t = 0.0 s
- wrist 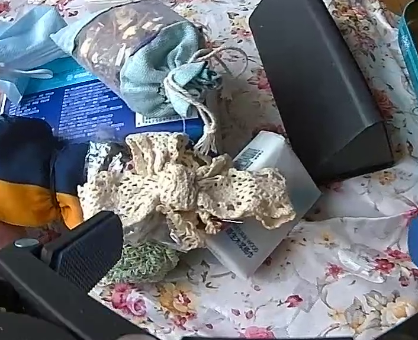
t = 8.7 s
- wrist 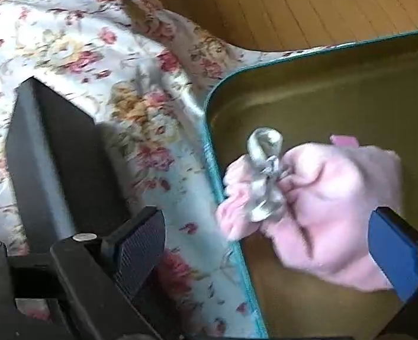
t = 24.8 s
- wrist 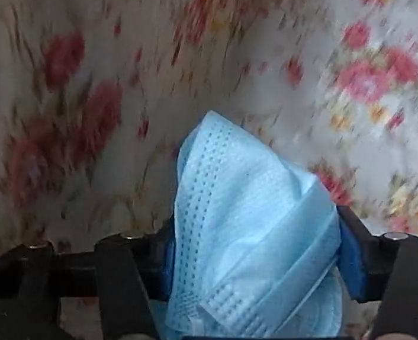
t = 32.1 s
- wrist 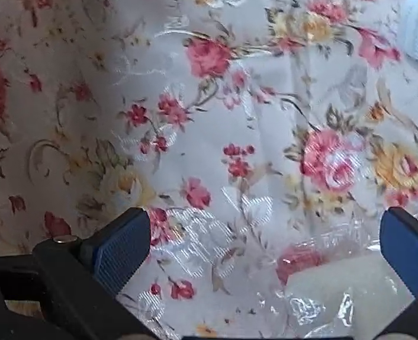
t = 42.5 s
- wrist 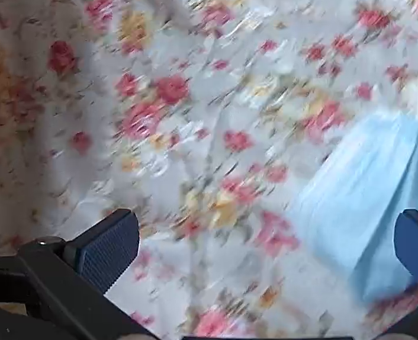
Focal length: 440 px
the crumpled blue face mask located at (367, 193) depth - 16 cm
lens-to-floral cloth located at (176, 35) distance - 29 cm
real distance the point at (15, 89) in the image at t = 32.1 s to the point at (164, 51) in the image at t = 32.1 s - 7 cm
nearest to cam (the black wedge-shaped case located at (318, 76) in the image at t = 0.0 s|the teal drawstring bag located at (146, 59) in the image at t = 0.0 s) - the teal drawstring bag
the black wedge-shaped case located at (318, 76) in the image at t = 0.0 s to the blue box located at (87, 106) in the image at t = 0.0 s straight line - 15 cm
